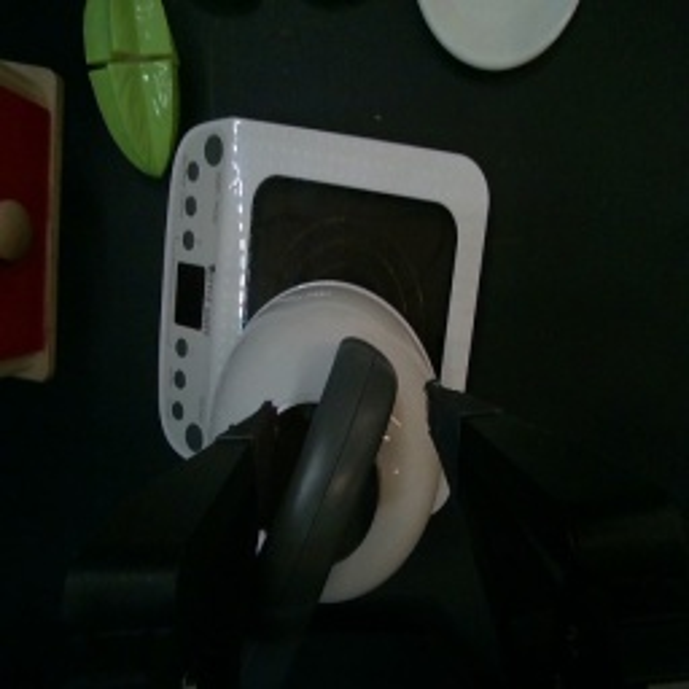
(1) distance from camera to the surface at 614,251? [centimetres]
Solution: About 22.4 centimetres from the camera.
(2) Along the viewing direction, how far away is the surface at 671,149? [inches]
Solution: I'd say 8.5 inches.
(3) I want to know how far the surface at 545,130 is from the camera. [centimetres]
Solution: The surface at 545,130 sits about 22.1 centimetres away.
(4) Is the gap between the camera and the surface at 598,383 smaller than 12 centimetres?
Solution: No
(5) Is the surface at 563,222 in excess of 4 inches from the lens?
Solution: Yes
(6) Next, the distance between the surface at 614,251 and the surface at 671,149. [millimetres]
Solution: About 46 millimetres apart.
